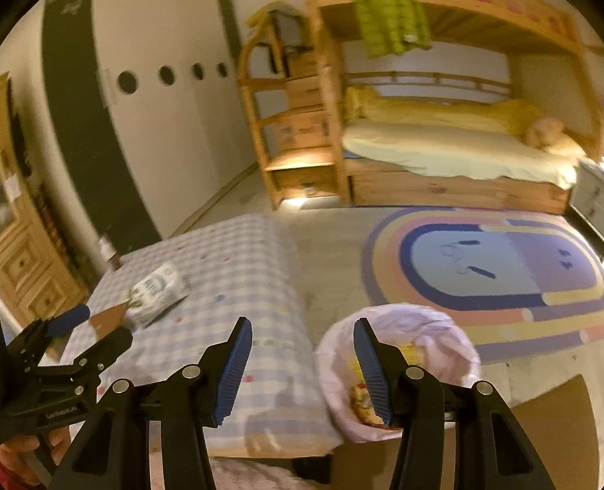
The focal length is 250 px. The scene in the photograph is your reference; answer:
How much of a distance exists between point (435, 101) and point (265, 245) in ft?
8.345

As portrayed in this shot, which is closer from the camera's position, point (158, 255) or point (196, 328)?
point (196, 328)

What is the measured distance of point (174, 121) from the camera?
140.6 cm

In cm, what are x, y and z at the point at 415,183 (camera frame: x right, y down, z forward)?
(59.5, -33.2, 119.3)

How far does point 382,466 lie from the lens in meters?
0.204

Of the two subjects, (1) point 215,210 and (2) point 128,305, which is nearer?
(2) point 128,305

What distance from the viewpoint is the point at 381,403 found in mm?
70

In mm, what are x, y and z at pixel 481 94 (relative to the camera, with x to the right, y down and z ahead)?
(1832, -1609, 1711)

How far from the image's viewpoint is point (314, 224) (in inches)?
52.02

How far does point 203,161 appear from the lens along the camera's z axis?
1.757 metres

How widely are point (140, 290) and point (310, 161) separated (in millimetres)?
1202

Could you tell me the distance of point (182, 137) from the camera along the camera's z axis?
150.7cm

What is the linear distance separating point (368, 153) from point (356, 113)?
868 millimetres

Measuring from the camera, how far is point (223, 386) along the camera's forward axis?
7.4 centimetres

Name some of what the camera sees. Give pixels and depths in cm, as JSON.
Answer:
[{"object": "trash bag", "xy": [452, 344], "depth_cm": 36.0}]

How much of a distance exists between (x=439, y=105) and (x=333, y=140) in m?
1.549

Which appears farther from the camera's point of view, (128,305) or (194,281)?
(194,281)

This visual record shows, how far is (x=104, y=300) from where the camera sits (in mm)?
398
